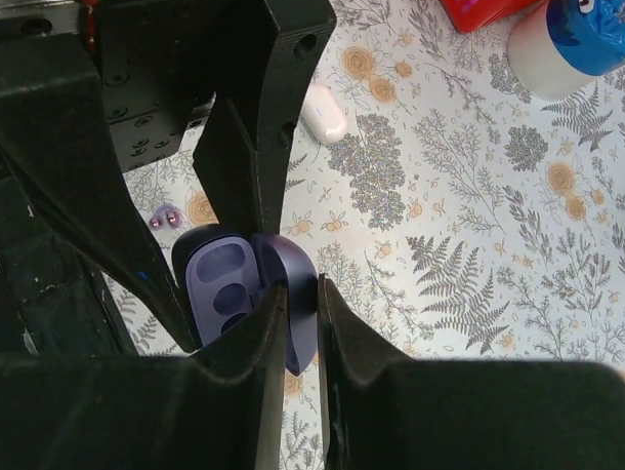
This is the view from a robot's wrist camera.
1. Tell me whether pixel (165, 297) is closer to the camera than pixel (47, 85). Write 1 for yes and 0 for no.
0
2. Tell me whether pixel (223, 102) is closer to the camera than pixel (269, 334). Write 1 for yes and 0 for no.
0
3. Tell me whether pixel (535, 27) is closer to the camera than pixel (88, 325). Write 1 for yes and 0 for no.
0
4. In three-dimensional space, how far apart are pixel (269, 334) and pixel (530, 341)?
I get 18.4 inches.
5. What's the straight distance from pixel (47, 85) over to pixel (535, 27)?
Best guess: 20.9 inches.
